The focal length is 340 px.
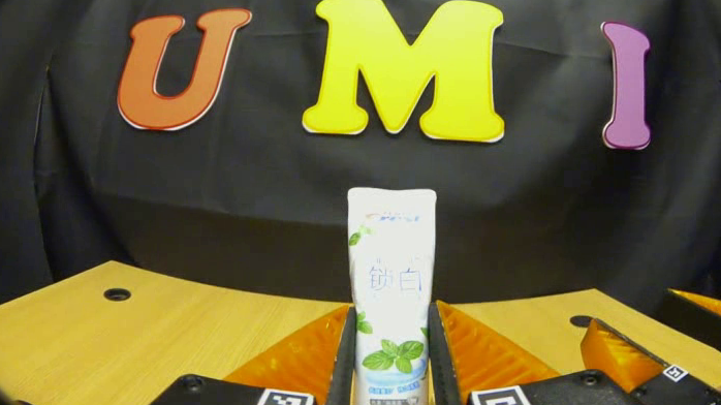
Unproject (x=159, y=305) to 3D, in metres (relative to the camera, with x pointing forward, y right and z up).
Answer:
(0.473, -0.351, -0.211)

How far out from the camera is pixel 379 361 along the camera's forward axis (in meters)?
0.120

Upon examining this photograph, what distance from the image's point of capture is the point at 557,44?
48.8cm

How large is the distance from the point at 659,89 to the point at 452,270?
2.113ft

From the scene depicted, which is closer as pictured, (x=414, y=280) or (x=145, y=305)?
(x=414, y=280)

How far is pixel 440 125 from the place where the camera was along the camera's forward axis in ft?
1.732

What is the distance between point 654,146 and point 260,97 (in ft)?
2.676

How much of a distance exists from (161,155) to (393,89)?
1.486ft

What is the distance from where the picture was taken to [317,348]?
0.352ft

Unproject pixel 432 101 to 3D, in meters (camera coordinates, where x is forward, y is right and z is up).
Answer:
(0.525, 0.120, 0.193)

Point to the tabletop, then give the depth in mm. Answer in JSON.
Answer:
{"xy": [151, 328], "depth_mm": 396}

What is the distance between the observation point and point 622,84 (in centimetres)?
46.5

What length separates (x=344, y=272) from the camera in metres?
0.578

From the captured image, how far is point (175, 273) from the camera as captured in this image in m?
0.594

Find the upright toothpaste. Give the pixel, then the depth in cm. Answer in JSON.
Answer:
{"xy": [389, 306], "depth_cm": 12.6}

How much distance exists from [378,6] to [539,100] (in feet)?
1.175

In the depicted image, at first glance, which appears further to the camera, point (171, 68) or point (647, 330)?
point (171, 68)

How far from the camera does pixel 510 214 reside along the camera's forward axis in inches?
21.42

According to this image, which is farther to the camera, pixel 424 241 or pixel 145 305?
pixel 145 305
